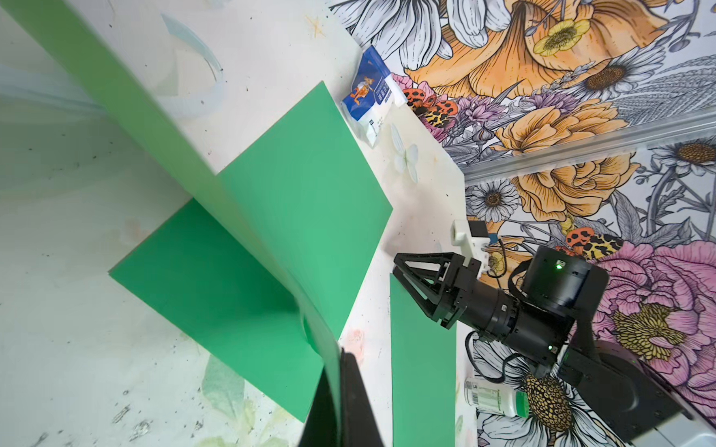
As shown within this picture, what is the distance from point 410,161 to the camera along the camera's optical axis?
1.714ft

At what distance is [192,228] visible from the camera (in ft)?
0.661

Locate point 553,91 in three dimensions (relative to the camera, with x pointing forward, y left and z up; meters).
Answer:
(0.522, -0.361, 0.231)

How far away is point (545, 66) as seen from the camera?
47.0 centimetres

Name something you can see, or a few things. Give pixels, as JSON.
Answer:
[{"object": "lifted green sheet", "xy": [131, 92]}]

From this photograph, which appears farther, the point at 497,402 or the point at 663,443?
the point at 497,402

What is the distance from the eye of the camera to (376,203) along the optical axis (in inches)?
16.19

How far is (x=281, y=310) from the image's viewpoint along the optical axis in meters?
0.256

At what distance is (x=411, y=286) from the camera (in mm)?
418

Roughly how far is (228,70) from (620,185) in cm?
79.3

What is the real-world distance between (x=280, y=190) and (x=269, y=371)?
157 millimetres

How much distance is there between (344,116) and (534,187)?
1.947ft

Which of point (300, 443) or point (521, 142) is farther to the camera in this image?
point (521, 142)

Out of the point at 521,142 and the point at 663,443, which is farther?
the point at 521,142

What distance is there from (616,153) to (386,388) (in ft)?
2.296

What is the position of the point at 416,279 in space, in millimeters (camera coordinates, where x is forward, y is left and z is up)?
(378, -78, -71)

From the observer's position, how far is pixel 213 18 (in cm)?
23.6

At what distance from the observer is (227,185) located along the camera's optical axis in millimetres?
228
